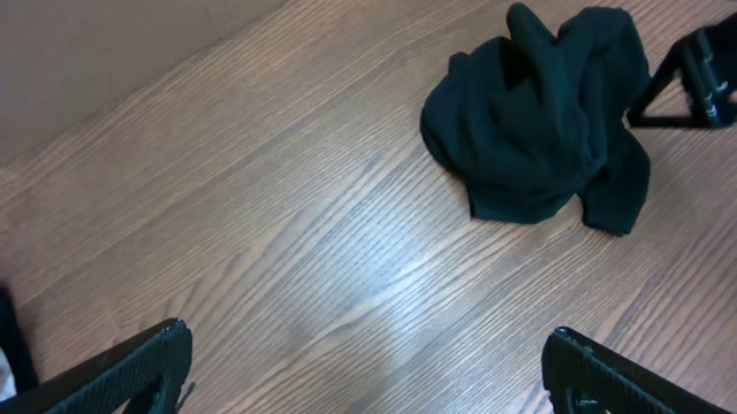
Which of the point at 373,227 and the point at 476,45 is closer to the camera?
the point at 373,227

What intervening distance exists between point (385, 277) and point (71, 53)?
395 millimetres

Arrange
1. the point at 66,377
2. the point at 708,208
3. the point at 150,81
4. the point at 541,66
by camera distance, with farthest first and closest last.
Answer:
the point at 150,81 > the point at 708,208 > the point at 541,66 > the point at 66,377

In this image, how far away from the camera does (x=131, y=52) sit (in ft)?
1.375

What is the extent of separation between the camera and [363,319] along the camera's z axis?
37.9 cm

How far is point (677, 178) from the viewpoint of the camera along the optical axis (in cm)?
42.2

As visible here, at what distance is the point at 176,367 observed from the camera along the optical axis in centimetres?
8.9

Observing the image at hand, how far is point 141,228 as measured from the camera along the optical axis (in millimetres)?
409

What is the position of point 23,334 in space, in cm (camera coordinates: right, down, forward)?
(-35.2, 12.9, 37.7)

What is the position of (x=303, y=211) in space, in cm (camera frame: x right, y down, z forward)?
(-7.3, 0.3, 41.3)

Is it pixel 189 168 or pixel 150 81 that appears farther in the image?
pixel 150 81

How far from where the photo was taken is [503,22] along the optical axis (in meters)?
0.487

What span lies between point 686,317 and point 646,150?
0.188 m

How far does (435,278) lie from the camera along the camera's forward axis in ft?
1.281

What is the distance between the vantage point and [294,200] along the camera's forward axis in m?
0.417

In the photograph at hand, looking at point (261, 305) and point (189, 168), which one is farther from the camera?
point (189, 168)

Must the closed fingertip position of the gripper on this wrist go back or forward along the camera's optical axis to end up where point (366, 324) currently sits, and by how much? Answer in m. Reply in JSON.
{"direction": "forward", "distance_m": 0.283}

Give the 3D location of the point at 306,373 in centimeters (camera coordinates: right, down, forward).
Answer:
(-6.1, 16.2, 36.5)

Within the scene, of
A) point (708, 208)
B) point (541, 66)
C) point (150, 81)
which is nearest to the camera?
point (541, 66)

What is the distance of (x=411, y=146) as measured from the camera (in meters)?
0.435

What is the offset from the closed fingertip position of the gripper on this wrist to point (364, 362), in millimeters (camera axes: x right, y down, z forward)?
(-4, 119, 272)

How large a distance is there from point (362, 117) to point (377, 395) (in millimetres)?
302

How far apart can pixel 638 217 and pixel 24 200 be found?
0.688 meters

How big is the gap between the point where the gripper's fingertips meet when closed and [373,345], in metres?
0.295

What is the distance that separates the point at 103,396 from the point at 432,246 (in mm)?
355

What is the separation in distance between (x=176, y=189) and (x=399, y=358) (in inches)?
12.01

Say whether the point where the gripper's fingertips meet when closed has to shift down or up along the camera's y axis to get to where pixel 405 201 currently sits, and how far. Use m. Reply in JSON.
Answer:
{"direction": "up", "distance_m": 0.040}
